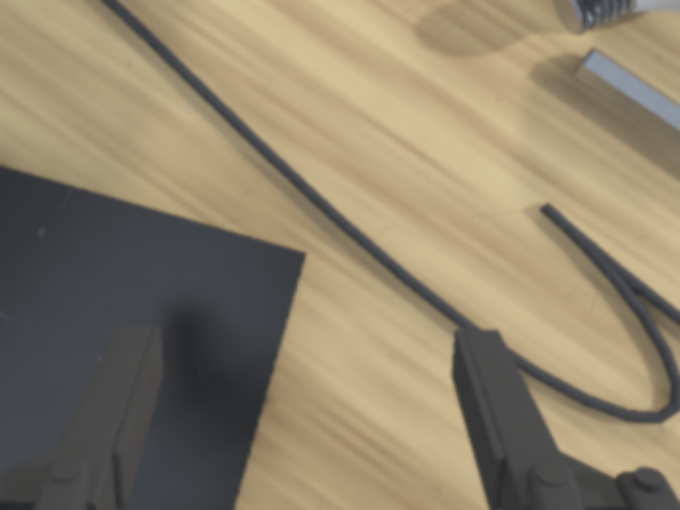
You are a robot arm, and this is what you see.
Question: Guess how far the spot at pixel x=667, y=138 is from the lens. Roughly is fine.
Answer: Estimated at 22 centimeters.

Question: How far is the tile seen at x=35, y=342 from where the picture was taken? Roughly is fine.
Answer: Around 21 centimeters.

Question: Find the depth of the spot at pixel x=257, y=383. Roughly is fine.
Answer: Approximately 21 centimeters.

